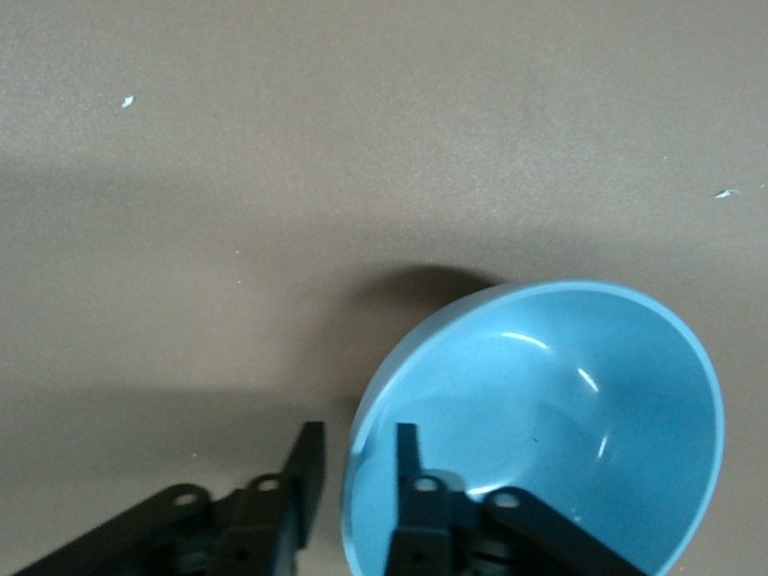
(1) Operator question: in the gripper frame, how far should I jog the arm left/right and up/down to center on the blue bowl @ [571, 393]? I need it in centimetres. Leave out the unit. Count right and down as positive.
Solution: [8, -2]
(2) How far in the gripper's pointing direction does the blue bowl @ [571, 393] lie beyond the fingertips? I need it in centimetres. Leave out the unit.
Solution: 2
